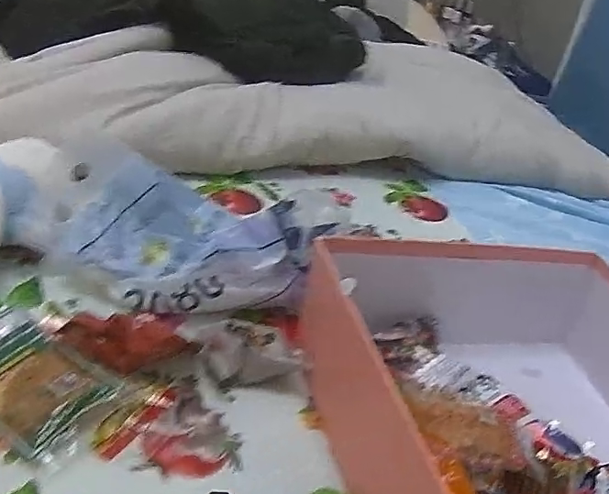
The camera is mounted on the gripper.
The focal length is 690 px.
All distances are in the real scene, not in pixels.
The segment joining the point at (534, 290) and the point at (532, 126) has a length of 0.538 metres.
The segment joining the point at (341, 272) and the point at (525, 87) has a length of 1.721 metres.
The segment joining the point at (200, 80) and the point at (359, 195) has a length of 0.279 metres.
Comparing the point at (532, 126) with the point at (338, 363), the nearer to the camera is the point at (338, 363).
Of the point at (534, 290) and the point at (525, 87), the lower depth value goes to the point at (534, 290).
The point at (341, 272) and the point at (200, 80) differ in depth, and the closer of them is the point at (341, 272).
